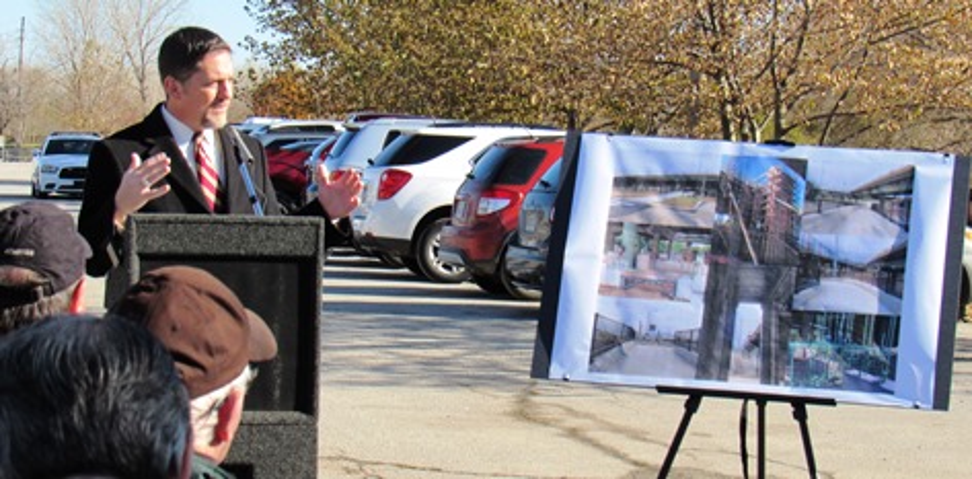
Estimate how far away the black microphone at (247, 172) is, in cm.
513.3
